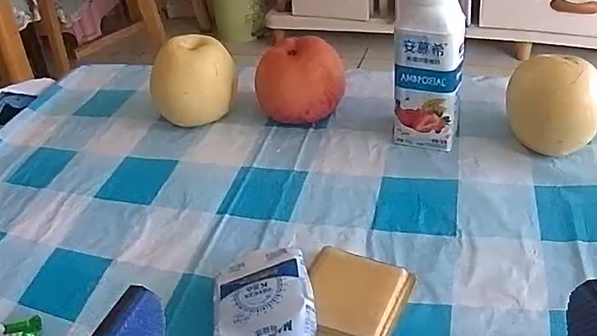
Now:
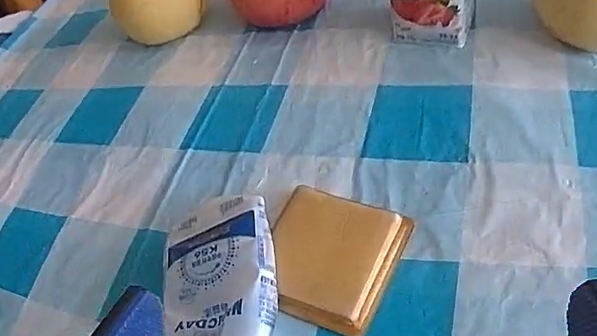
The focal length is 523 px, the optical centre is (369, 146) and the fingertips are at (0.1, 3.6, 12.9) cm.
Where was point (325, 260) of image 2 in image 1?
[349, 299]
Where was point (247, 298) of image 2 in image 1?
[295, 320]
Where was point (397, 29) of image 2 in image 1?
[398, 133]
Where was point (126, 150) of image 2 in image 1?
[166, 210]
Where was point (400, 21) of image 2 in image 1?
[401, 127]
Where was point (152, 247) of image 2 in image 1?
[198, 287]
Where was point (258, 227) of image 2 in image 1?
[300, 270]
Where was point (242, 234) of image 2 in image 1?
[288, 274]
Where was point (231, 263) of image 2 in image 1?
[280, 295]
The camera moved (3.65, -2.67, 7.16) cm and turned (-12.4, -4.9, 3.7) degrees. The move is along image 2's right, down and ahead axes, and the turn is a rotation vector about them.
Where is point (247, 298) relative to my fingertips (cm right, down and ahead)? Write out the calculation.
Match in image 1: (295, 320)
Lens distortion: small
With the camera's turn undone = (295, 320) rotated by (12.4, 4.9, -3.7) degrees = (350, 203)
Parallax in x = 350 - 247 = 103 px
Pixels from centre = 350 - 369 = -19 px
Depth = (focal length * move right - pixels from centre * move ahead) / parallax = (523 * 3.65 - (-19) * 7.16) / 103 = (1908.95 - (-136.04)) / 103 = 2044.99 / 103 = 19.9 cm
Right of the camera: about -4.9 cm
Down from the camera: about 6.1 cm
Offset = (right, down, depth) - fingertips = (-4.9, 6.1, 19.9) - (0.1, 3.6, 12.9) = (-5.0, 2.5, 7.0) cm
Between the fingers? no
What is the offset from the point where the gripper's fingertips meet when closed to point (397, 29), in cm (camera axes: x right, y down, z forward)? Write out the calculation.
Match in image 1: (398, 133)
Lens distortion: small
With the camera's turn undone = (398, 133) rotated by (12.4, 4.9, -3.7) degrees = (440, 13)
Parallax in x = 440 - 397 = 43 px
Pixels from centre = 440 - 369 = 71 px
Depth = (focal length * move right - pixels from centre * move ahead) / parallax = (523 * 3.65 - 71 * 7.16) / 43 = (1908.95 - 508.36) / 43 = 1400.59 / 43 = 32.6 cm
Right of the camera: about 1.7 cm
Down from the camera: about -7.5 cm
Offset = (right, down, depth) - fingertips = (1.7, -7.5, 32.6) - (0.1, 3.6, 12.9) = (1.6, -11.1, 19.7) cm
Between the fingers? no
